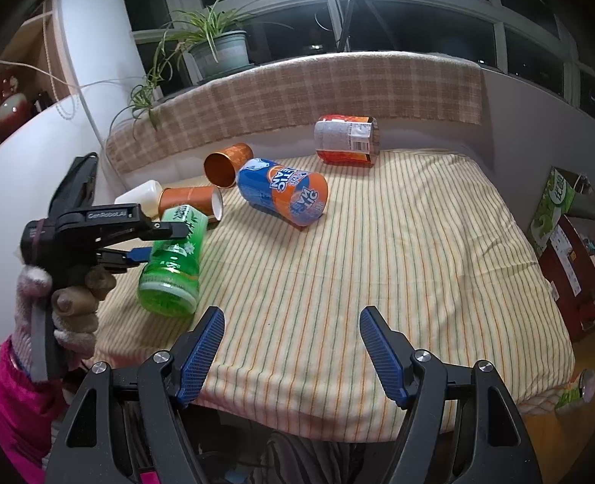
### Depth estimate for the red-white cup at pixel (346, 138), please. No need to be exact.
0.33 m

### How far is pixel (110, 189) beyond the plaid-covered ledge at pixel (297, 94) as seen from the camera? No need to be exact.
0.16 m

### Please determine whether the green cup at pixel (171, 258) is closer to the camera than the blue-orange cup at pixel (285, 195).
yes

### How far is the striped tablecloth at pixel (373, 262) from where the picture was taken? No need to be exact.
0.23 m

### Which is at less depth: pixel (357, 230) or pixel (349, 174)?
pixel (357, 230)

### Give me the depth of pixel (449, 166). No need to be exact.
0.31 m

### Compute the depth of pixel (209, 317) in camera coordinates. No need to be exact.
0.10 m

